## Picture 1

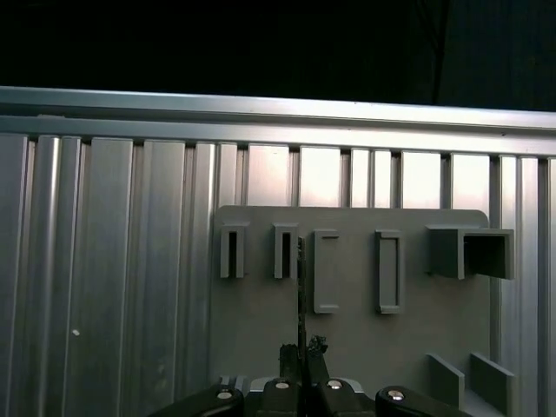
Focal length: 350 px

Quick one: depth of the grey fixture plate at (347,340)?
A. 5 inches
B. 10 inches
B
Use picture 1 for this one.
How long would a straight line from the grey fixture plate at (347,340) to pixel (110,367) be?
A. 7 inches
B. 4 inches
A
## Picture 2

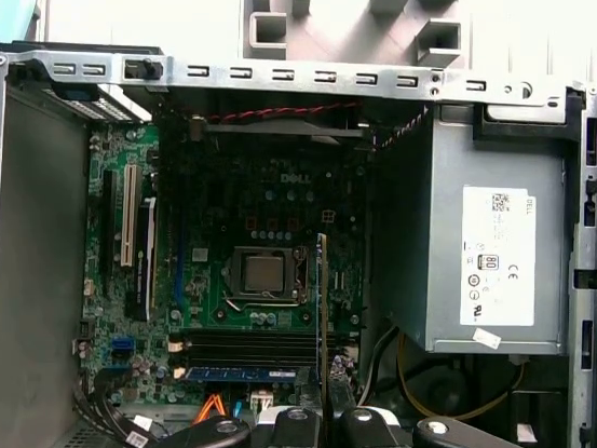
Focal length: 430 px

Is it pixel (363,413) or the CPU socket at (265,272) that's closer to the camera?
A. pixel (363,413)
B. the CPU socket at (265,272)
A
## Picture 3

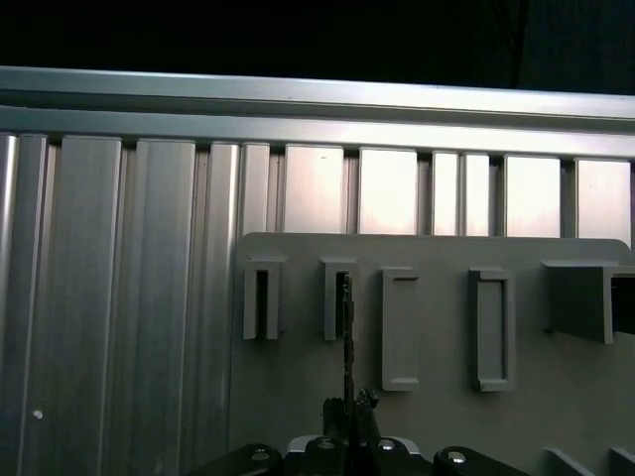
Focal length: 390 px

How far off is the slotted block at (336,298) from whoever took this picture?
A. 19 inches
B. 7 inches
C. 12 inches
B
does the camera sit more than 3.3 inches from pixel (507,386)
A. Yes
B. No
A
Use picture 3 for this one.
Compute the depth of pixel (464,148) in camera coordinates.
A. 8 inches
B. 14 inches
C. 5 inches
A
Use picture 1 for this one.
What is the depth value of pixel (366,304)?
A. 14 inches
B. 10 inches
B
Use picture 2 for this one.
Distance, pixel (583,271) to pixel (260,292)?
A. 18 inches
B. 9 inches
B
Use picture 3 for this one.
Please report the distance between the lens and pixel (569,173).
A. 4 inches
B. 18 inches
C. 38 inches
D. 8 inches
D
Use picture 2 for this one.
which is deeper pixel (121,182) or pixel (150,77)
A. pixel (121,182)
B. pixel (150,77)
A
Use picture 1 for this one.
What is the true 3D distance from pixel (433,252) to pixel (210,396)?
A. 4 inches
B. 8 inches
B
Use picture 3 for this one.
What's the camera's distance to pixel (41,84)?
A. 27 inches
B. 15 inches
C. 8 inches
C
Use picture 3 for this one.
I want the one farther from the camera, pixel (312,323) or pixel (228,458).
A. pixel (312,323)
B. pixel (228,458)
A
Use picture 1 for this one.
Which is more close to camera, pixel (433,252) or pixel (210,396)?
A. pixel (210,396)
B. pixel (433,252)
A
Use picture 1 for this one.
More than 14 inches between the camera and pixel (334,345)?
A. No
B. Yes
A
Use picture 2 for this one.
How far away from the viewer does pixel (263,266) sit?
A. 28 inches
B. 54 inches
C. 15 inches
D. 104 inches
C
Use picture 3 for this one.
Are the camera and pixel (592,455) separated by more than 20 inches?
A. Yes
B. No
B
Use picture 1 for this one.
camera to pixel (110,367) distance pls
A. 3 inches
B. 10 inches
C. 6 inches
B
